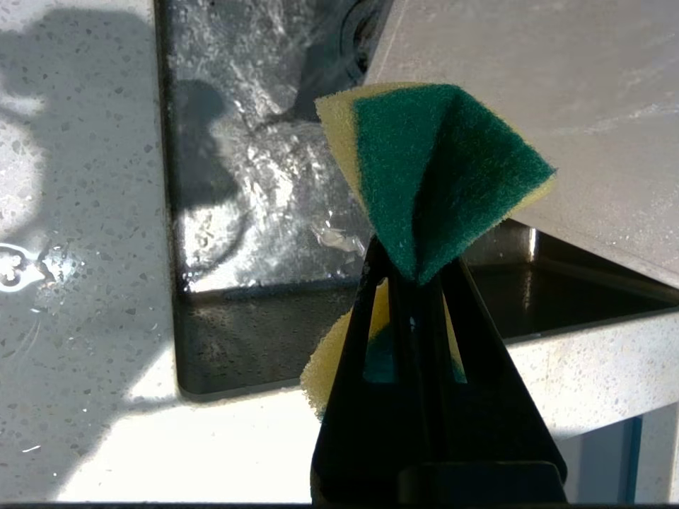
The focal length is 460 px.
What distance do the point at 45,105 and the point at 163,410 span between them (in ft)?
0.563

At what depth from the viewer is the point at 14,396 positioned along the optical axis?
236 millimetres

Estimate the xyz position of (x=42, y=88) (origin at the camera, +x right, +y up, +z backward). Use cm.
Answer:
(-14.9, 8.4, -24.3)

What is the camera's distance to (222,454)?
0.281m

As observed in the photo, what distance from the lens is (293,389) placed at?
29.6cm

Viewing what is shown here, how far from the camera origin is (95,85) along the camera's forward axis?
0.819 feet

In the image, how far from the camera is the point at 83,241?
0.246 meters

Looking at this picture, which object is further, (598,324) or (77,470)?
(598,324)

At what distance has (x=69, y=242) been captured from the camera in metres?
0.244

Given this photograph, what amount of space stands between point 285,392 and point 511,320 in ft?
0.724

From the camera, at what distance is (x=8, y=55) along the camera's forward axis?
9.39 inches

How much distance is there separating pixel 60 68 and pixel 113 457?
8.11 inches

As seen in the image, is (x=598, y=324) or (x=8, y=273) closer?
(x=8, y=273)

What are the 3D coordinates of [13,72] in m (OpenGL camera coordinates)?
(-0.160, 0.090, -0.239)

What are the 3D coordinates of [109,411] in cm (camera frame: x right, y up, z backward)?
(-12.2, -8.4, -25.3)

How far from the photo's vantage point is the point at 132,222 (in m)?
0.253

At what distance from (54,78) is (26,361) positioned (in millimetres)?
144

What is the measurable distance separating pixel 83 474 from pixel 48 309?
0.090 m

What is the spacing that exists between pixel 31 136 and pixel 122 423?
6.14 inches

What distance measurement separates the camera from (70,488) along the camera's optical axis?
24.8cm
